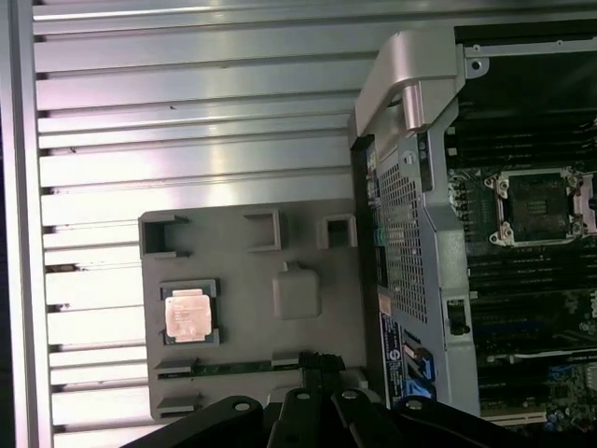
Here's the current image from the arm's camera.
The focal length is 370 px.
Operator: Relative to the camera, is the cpu at (188, 313) farther off than the spot at (419, 387)?
a) No
b) Yes
Robot: b
Operator: What depth does the camera see the tray at (243, 374) at?
a) 9 inches
b) 14 inches
c) 5 inches
d) 23 inches
Robot: b
Operator: Let me know the depth of the spot at (312, 109).
a) 29 inches
b) 15 inches
Robot: b
Operator: How far away does the spot at (549, 277) sit from the point where this was shot?
a) 14 inches
b) 8 inches
c) 26 inches
Robot: a
Operator: Between the tray at (243, 374) and the cpu at (188, 313), what's the distance?
a) 3 inches
b) 2 inches
c) 1 inch
d) 5 inches
Robot: a
Operator: I want to know how far the spot at (19, 348) is from the camera.
a) 9 inches
b) 14 inches
Robot: b
Operator: From where this photo was taken, how far away is the spot at (367, 265)?
a) 14 inches
b) 8 inches
Robot: a
Operator: Could you work out the distance between the spot at (498, 330) and the spot at (14, 282)?
a) 11 inches
b) 19 inches
Robot: b
